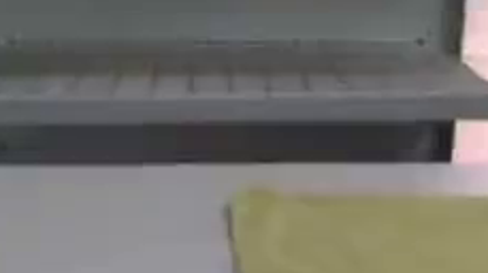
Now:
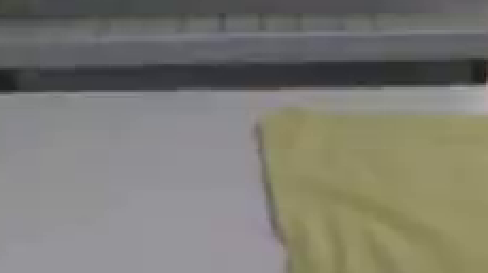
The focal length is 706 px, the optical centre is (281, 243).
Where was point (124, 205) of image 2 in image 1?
out of view
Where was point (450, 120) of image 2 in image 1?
[418, 200]
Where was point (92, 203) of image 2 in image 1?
out of view
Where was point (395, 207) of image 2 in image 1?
out of view
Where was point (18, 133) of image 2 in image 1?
out of view
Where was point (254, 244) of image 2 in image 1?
out of view
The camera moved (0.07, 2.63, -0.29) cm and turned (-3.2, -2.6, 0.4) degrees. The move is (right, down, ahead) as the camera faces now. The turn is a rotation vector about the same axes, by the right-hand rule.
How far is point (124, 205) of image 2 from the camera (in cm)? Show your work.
In image 1: out of view, so can't triangulate
Estimated depth ≈ 36.1 cm
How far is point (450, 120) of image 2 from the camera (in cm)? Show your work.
In image 1: (418, 200)
Lens distortion: small
Corrected for the turn = (418, 200) rotated by (3.2, 2.6, -0.4) degrees = (452, 159)
Disparity in y = 159 - 120 = 39 px
Pixels from centre = 159 - 243 = -84 px
Depth = (focal length · move down - pixels from centre · move ahead) / disparity = (706 · 2.63 - (-84) · (-0.29)) / 39 = (1856.78 - 24.36) / 39 = 1832.42 / 39 = 47.0 cm
